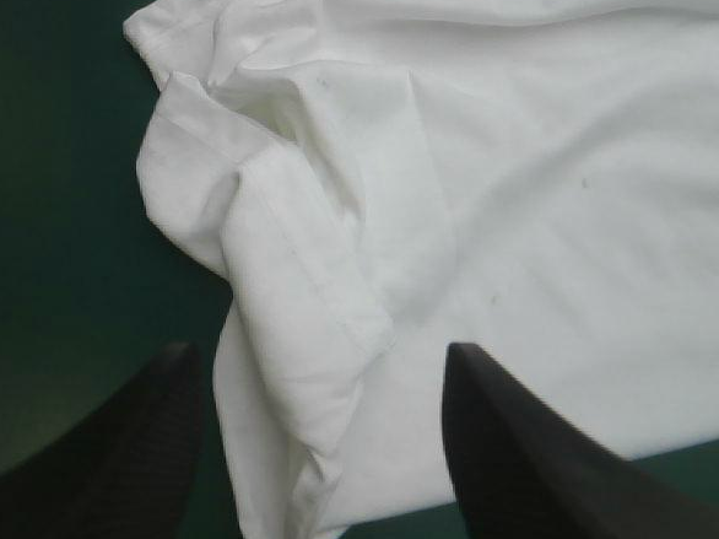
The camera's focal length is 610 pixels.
How far is the fingertip position from the white short-sleeved fabric T-shirt at (417, 157)?
=> I estimate 210 mm.
